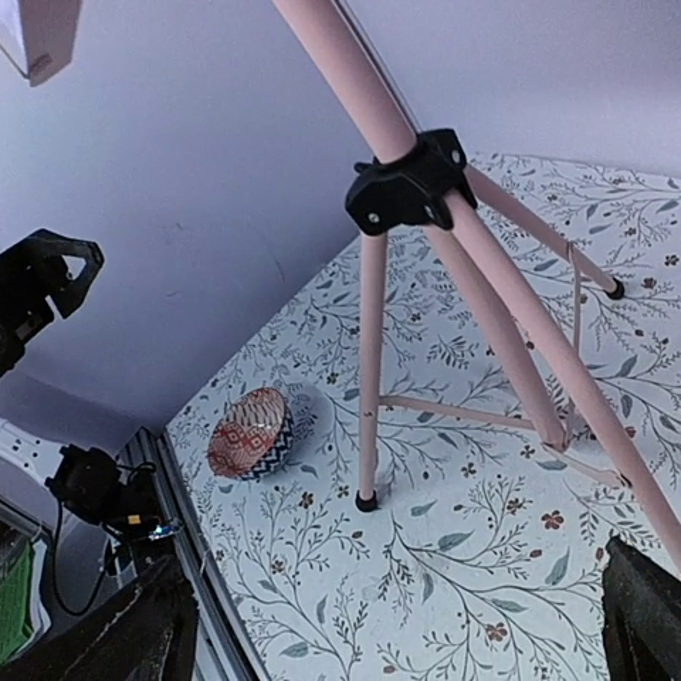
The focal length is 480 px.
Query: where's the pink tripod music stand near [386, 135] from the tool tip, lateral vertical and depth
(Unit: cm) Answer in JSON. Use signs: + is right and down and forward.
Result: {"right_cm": 0, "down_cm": -8, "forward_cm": 14}
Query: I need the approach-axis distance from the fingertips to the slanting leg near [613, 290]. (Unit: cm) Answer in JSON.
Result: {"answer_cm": 35}
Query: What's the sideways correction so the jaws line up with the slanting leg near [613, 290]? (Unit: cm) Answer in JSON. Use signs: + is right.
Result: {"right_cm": 22}
